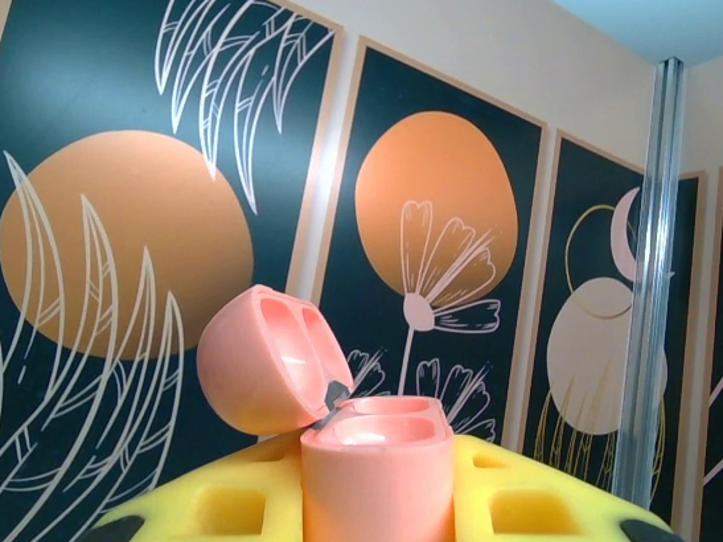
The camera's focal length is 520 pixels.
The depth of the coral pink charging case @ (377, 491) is 6.4 cm.
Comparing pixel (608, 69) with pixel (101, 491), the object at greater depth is pixel (608, 69).
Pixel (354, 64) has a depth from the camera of 64.2 cm.
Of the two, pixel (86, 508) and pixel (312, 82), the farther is pixel (312, 82).
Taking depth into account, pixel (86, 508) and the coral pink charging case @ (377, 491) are 53.7 cm apart.
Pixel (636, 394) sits 84.6 cm from the camera.
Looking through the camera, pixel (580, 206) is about 82.3 cm away.
